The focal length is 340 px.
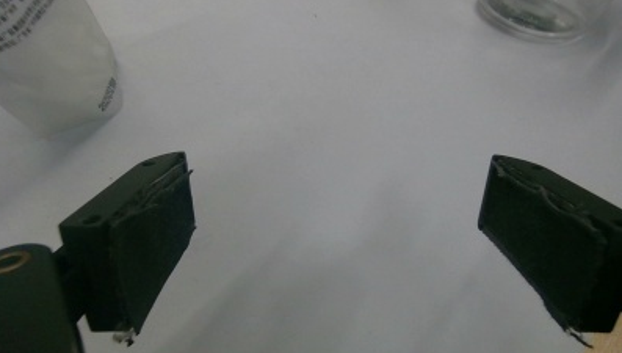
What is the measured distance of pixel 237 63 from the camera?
20.7 centimetres

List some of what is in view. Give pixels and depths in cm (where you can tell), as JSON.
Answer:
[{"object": "glass jar", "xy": [541, 14]}, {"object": "pouch", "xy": [50, 61], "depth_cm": 14.5}]

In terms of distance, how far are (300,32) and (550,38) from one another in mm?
169

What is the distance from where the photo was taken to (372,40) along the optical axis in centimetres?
22.7

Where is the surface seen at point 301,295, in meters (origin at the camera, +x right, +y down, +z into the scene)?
(-0.004, 0.045, 0.128)

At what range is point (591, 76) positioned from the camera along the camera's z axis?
0.21 m

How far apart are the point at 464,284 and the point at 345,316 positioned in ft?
0.16

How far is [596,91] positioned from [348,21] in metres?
0.16

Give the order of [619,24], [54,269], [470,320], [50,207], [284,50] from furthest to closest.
1. [619,24]
2. [284,50]
3. [50,207]
4. [470,320]
5. [54,269]

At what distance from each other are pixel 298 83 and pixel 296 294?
0.12 meters

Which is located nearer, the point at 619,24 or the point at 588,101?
the point at 588,101

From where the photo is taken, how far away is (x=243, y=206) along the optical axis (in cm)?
14.9

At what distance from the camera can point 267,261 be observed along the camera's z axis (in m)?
0.14

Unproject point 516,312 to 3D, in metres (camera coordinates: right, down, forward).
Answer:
(0.078, 0.052, 0.127)

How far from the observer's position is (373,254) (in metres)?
0.14

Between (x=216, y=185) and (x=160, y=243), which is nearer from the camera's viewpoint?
(x=160, y=243)

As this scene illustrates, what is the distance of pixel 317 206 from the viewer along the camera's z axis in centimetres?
15.1

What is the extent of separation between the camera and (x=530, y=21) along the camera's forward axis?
0.743 ft
